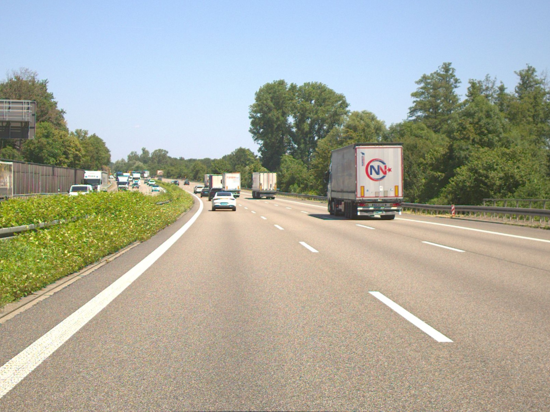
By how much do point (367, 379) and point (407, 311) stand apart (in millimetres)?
5416

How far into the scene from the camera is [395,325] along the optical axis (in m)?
13.4

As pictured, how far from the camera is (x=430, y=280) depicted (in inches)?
784

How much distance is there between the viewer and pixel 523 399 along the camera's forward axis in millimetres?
8668

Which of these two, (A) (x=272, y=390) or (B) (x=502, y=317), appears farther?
(B) (x=502, y=317)

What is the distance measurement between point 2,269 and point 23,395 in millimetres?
9090

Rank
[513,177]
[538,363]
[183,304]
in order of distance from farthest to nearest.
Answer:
1. [513,177]
2. [183,304]
3. [538,363]

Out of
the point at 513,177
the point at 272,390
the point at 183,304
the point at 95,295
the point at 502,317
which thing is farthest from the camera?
the point at 513,177

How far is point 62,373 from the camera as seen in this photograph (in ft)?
32.0

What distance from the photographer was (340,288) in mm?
18544

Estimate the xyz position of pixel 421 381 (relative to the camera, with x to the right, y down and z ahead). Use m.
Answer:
(1.17, 1.39, 9.43)

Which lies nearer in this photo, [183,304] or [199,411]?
[199,411]

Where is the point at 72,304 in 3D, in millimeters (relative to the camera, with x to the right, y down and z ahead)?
(-2729, 1315, 15831)

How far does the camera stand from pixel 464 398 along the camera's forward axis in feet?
28.7

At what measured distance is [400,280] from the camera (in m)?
20.1

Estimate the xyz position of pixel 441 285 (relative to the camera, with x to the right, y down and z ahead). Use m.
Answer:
(2.68, 1.28, 19.07)

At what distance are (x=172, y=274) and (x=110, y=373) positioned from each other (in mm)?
11799

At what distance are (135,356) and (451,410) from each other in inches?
146

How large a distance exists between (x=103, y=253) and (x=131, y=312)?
32.9 feet

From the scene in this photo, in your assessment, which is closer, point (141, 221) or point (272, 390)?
point (272, 390)

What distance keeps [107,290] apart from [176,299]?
1.72 metres

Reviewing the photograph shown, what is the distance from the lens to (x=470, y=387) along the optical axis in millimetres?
9214

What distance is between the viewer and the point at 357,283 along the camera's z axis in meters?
19.4
